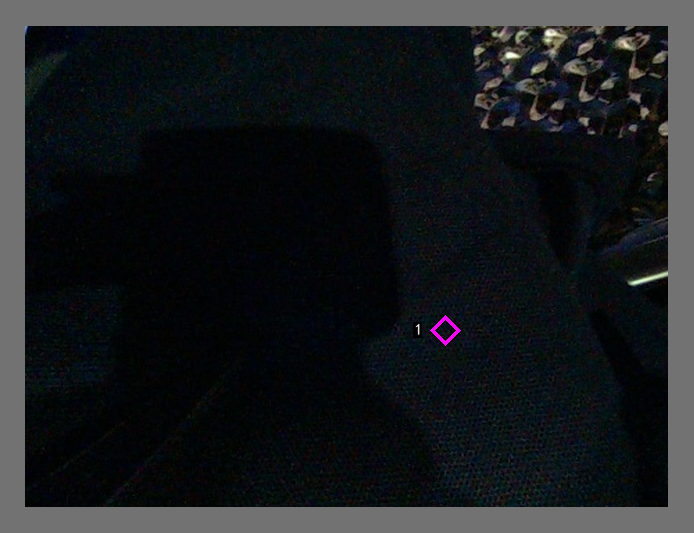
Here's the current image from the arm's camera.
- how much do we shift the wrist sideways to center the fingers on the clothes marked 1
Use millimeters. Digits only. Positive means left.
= +8
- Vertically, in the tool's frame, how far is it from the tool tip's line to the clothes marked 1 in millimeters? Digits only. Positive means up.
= +5
